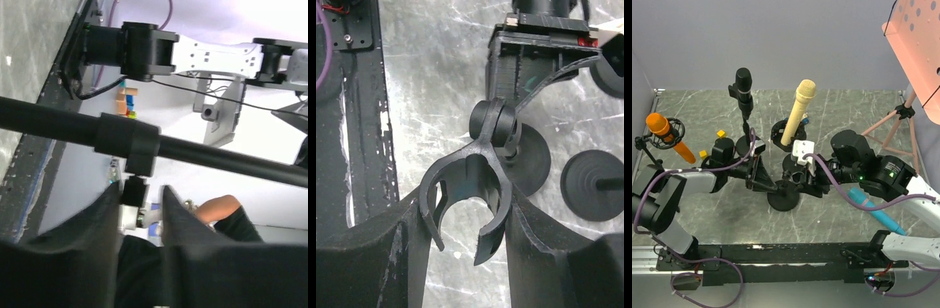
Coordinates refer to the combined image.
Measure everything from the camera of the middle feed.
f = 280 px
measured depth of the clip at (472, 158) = 4.6 inches
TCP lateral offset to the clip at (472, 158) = 0.1 inches right
